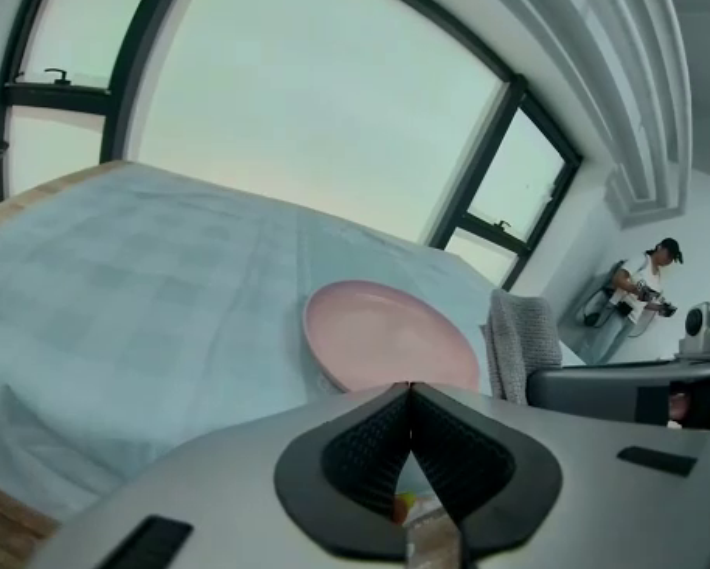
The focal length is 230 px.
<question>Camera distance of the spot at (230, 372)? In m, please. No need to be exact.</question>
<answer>The depth is 0.22 m.</answer>
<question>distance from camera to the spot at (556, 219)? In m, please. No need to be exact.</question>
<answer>About 1.25 m.</answer>
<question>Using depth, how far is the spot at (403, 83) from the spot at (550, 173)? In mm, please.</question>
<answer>Somewhere around 1199 mm.</answer>
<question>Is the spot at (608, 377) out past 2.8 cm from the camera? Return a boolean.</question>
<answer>true</answer>
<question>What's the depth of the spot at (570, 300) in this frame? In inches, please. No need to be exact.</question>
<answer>Looks like 60 in.</answer>
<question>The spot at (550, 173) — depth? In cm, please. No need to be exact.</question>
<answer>It's about 115 cm away.</answer>
